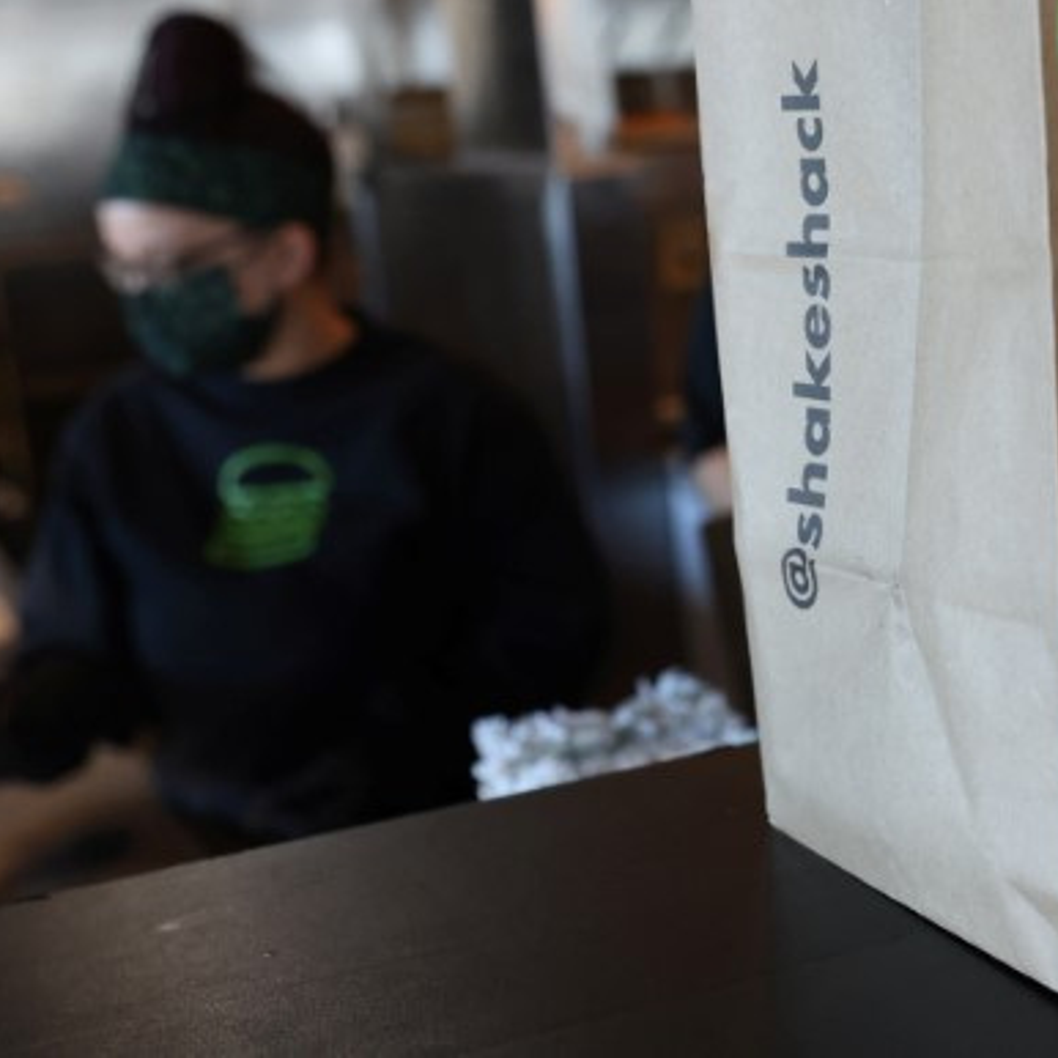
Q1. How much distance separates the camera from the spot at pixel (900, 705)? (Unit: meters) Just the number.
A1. 1.04

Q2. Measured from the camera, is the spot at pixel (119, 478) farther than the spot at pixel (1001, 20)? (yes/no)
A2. yes

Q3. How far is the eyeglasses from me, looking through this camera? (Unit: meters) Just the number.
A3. 2.23

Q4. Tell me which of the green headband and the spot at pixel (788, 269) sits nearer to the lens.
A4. spot at pixel (788, 269)

